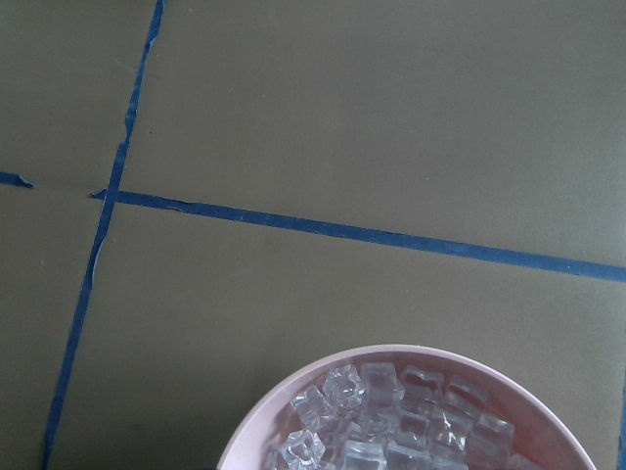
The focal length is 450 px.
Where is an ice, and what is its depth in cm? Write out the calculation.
Location: (316, 413)
Edge pixels: (301, 392), (324, 426)
Apparent size = sqrt((324 - 301)^2 + (426 - 392)^2) = 41 px
True size ≈ 2.5 cm
Distance from the camera = focal length * true size / apparent size = 450 * 2.5 / 41 = 27.4 cm
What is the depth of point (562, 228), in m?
0.320
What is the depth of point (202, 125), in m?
0.374
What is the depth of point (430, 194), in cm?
33.8
